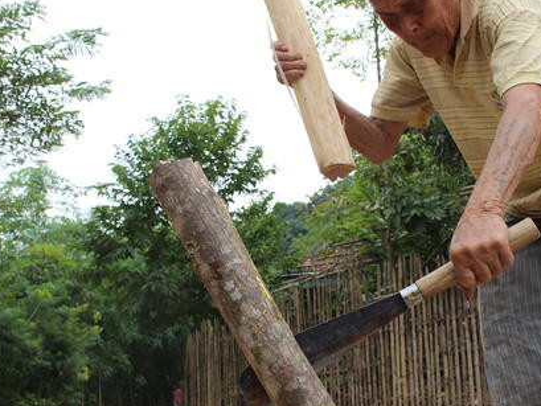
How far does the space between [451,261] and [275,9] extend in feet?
3.83

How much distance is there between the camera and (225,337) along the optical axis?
11.3 meters

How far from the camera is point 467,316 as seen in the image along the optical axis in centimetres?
740

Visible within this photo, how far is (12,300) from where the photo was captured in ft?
57.2

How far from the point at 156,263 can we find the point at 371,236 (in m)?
4.91

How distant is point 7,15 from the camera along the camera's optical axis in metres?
10.3

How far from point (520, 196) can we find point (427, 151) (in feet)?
23.6

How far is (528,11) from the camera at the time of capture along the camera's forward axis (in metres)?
2.11

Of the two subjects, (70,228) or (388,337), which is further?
(70,228)

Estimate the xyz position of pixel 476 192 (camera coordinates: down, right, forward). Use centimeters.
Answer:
(-3, 54, 186)

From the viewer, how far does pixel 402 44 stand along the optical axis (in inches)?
104

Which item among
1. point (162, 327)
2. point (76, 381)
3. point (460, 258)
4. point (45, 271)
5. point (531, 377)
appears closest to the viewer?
point (460, 258)

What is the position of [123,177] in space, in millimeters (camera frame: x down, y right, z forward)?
(-429, -2514, 12733)

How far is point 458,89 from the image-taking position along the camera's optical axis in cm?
246

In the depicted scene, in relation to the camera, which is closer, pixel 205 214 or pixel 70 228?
pixel 205 214

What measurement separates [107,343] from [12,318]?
37.8ft

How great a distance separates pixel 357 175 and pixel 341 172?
25.4 feet

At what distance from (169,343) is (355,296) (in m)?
20.5

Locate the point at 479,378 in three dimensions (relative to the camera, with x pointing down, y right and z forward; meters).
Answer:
(1.83, 2.17, 7.30)

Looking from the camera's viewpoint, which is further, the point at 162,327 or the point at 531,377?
the point at 162,327

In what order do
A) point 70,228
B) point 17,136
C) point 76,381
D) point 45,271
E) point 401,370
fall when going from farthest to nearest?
point 70,228
point 45,271
point 76,381
point 17,136
point 401,370

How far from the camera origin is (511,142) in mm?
1866

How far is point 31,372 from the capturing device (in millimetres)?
17091
